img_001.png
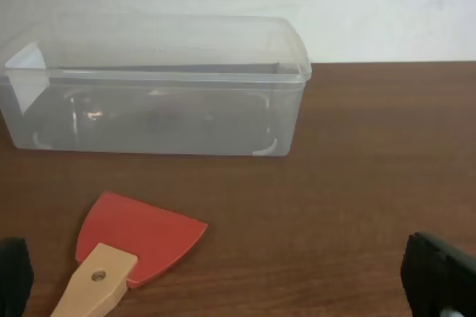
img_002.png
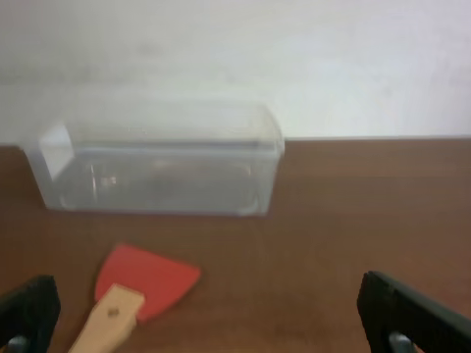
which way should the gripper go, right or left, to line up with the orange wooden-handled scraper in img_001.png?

Left

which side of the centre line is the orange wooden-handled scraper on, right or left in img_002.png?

Left

